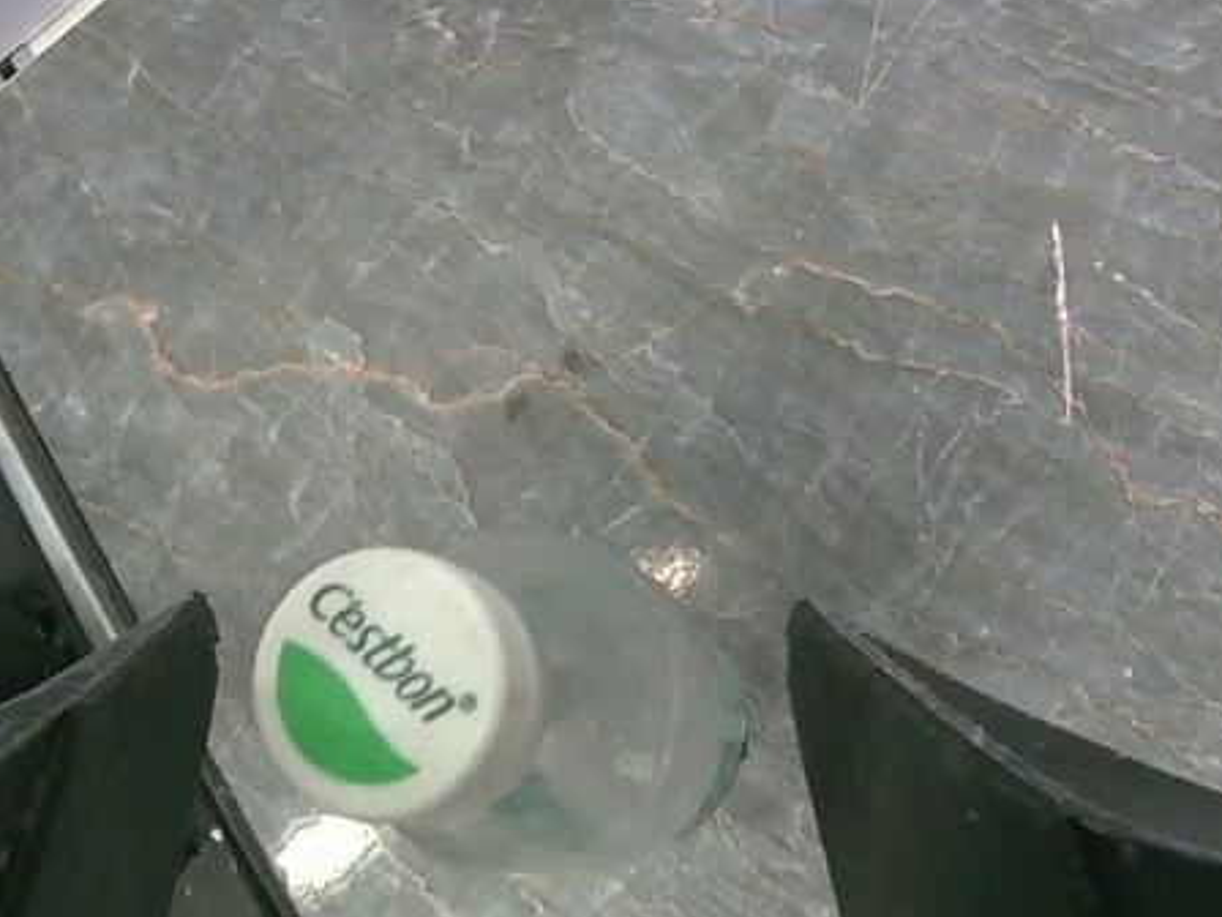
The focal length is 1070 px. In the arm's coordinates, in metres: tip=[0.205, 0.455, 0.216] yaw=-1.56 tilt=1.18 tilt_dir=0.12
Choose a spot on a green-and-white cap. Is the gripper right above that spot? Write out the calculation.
Green-and-white cap: at (396, 670)
Where the gripper would land: (502, 631)
Gap right in the picture ~ -0.004 m
Gap up in the picture ~ -0.009 m
Picture right, in the arm's axes = (cos(yaw), sin(yaw)) = (cos(-1.56), sin(-1.56)) = (0.011, -1.000)
Picture up, in the arm's axes = (-sin(yaw), cos(yaw)) = (1.000, 0.011)
Move = gap right * picture right + gap up * picture up = -0.004 * (0.011, -1.000) + (-0.009) * (1.000, 0.011) = (-0.009, 0.004) m
Target = tip + move = (0.205, 0.455) + (-0.009, 0.004) = (0.196, 0.459) m
Distance to move = sqrt((-0.009)**2 + 0.004**2) = 0.010 m
Lined up (within 0.02 m)? 0.010 < 0.02, so yes
